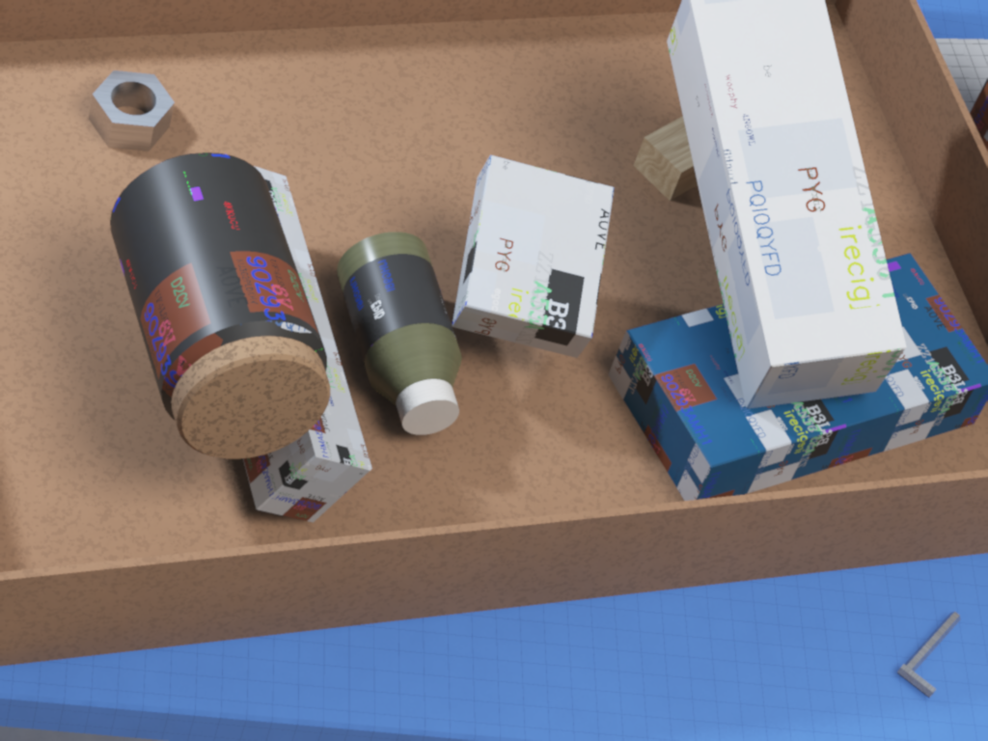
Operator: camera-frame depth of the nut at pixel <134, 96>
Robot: 1.63 m.
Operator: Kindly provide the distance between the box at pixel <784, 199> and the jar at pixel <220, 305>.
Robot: 0.31 m.
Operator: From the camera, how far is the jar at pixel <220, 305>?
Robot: 1.40 m.
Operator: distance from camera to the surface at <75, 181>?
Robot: 1.60 m.
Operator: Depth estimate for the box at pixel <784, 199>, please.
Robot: 1.52 m.
